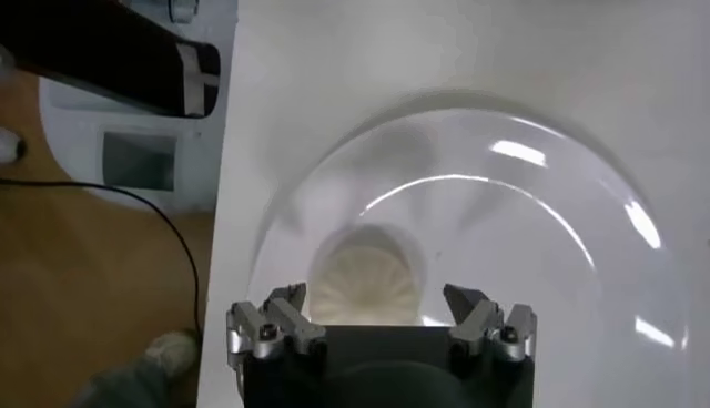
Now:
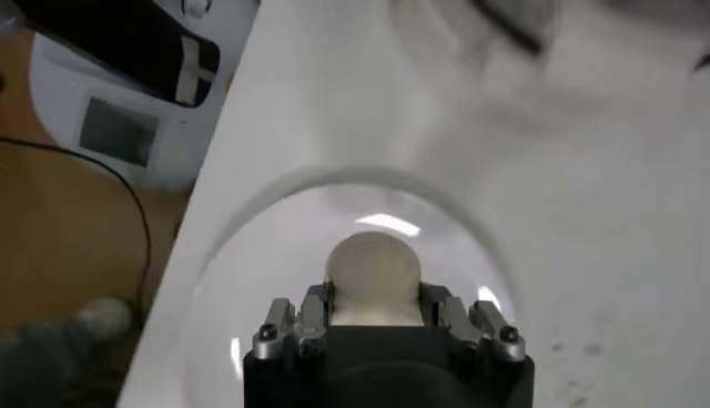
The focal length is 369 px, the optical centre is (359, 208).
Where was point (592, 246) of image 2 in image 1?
out of view
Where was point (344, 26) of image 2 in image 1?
out of view
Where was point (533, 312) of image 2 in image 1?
[676, 230]
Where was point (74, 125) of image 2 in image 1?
[95, 164]
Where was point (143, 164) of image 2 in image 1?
[170, 189]
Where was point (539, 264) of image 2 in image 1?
[670, 168]
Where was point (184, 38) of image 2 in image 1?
[180, 45]
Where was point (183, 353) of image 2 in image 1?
hidden
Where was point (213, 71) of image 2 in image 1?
[216, 74]
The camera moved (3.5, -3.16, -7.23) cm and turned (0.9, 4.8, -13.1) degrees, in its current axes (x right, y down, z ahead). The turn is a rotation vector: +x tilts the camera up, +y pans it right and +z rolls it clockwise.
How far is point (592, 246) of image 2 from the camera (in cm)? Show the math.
In image 1: out of view, so can't triangulate
Estimated depth ≈ 39.0 cm
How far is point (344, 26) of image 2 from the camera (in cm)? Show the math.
In image 1: out of view, so can't triangulate
Estimated depth ≈ 38.4 cm
